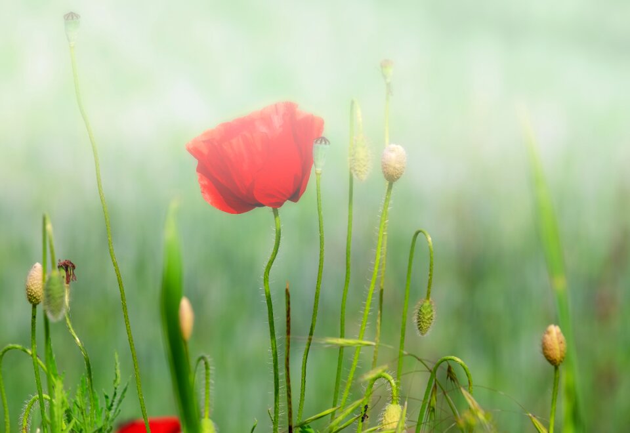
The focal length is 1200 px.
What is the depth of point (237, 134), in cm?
55.4
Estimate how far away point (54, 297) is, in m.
0.473
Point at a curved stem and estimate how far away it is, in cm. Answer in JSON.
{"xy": [348, 259], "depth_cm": 54.7}
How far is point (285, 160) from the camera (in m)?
0.547
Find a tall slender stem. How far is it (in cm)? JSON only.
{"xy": [317, 290], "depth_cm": 53.4}
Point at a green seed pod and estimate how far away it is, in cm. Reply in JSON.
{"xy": [55, 296], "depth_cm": 47.3}
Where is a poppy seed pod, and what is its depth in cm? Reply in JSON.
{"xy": [35, 285], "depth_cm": 51.9}
